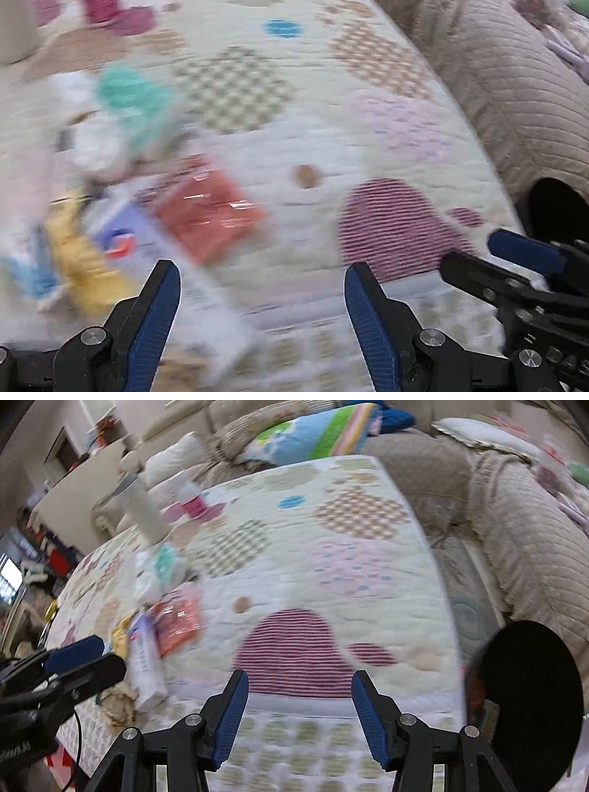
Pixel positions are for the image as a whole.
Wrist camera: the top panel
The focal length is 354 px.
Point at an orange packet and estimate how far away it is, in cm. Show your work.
Pixel: (210, 212)
Endpoints: (169, 173), (234, 241)
Apparent size = √((234 - 169)² + (241 - 173)²) = 94 px
True size ≈ 6.1 cm
Depth = focal length · true size / apparent size = 354 · 6.1 / 94 = 23.0 cm
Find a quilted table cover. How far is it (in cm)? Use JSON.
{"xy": [244, 52], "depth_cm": 34.2}
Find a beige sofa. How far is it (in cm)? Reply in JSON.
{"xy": [513, 86], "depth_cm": 73.2}
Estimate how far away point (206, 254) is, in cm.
21.9
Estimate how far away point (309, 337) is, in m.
0.201
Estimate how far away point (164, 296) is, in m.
0.101
